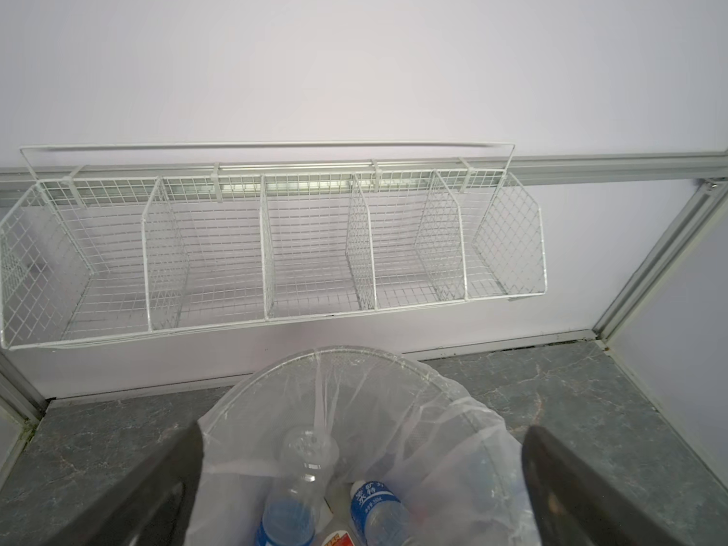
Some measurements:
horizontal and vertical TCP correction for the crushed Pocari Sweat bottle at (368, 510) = 0.8 inches to the right, then 13.4 inches down.
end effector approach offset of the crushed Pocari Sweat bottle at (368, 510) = 6.4 inches.
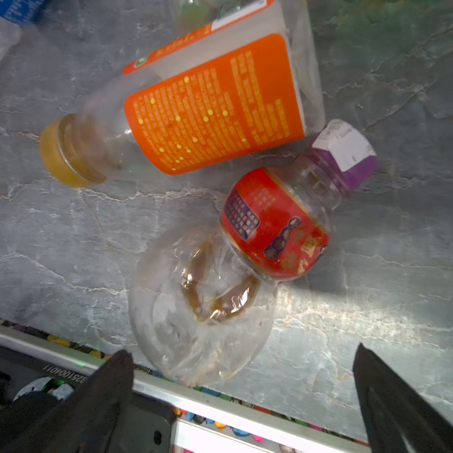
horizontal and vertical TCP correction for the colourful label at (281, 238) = 0.7 inches to the right, then 1.3 inches up.
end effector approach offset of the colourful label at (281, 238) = 1.3 inches.
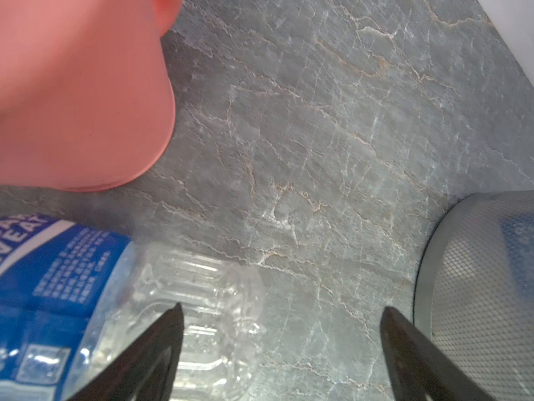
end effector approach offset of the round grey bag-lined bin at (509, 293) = 1.9 inches.
